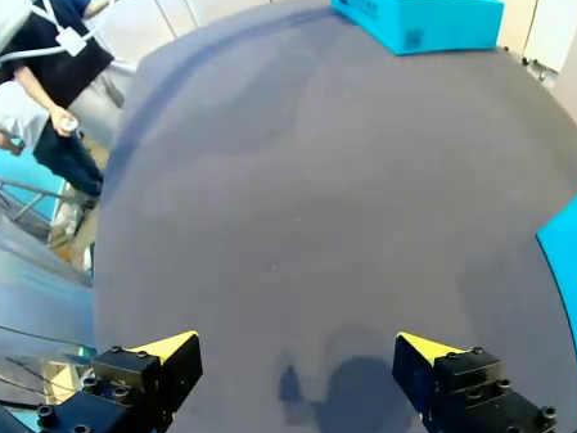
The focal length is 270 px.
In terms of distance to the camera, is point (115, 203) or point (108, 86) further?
point (108, 86)

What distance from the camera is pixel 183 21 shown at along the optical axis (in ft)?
5.07

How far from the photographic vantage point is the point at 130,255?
0.36 metres

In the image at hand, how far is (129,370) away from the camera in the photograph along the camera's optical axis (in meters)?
0.06

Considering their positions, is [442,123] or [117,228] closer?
[442,123]

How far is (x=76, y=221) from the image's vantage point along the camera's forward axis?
5.152ft

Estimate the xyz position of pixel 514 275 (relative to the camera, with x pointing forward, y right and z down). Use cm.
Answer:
(22.9, 26.4, 6.3)

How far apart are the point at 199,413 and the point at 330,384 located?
6.26 inches

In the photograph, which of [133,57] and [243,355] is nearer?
[243,355]

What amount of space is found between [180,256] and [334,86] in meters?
0.36

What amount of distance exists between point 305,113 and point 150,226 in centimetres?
29.5

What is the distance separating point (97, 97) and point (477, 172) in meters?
1.25

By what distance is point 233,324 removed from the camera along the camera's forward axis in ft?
0.93

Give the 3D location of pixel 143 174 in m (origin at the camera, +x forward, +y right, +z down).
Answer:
(0.438, -0.263, -0.081)

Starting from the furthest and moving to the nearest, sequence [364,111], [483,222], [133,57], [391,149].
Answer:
[133,57] > [364,111] > [391,149] > [483,222]

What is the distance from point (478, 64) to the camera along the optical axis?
39.7 cm

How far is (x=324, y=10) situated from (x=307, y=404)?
2.882 ft

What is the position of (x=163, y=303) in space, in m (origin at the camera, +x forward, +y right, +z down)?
(0.314, -0.164, 0.111)

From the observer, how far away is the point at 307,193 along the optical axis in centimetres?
33.8

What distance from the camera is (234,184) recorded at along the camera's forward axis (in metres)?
0.37

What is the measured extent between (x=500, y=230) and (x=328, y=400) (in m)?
0.28

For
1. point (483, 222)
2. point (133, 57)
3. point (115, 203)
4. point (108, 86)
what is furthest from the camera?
point (133, 57)

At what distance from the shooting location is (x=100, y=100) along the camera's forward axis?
2.807ft
